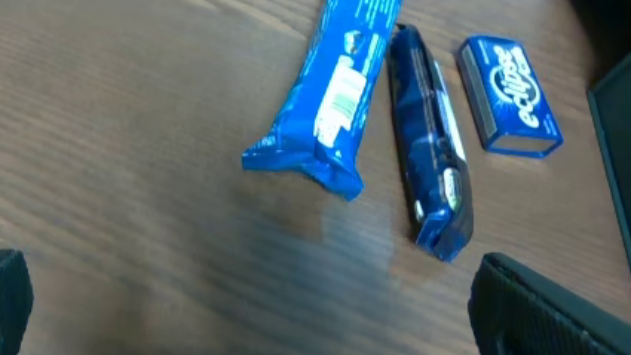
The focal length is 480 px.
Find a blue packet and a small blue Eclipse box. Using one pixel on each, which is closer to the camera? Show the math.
Blue packet: at (311, 141), depth ≈ 21.7 cm
Small blue Eclipse box: at (518, 129), depth ≈ 26.5 cm
Comparison: 21.7 < 26.5
Answer: blue packet
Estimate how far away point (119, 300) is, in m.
0.198
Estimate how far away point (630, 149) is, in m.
0.266
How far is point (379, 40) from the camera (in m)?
0.263
